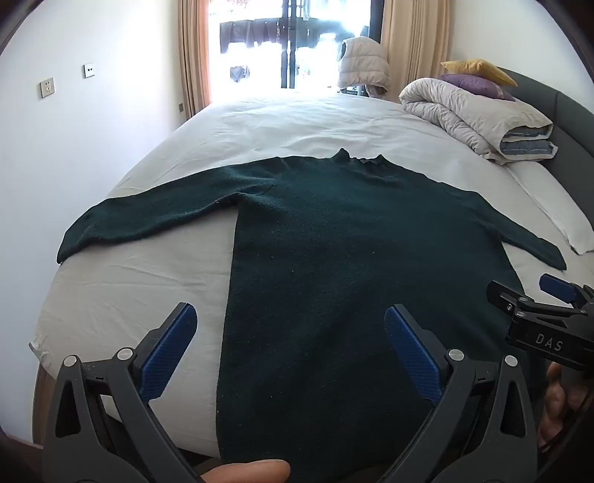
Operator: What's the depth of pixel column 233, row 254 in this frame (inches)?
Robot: 11.8
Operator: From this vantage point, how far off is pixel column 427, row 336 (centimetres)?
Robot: 7.3
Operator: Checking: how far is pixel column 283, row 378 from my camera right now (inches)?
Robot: 7.5
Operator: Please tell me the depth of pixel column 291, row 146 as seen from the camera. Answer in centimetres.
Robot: 57.0
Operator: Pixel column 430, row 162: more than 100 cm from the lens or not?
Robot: No.
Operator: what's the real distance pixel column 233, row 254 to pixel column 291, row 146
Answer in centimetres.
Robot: 38.7
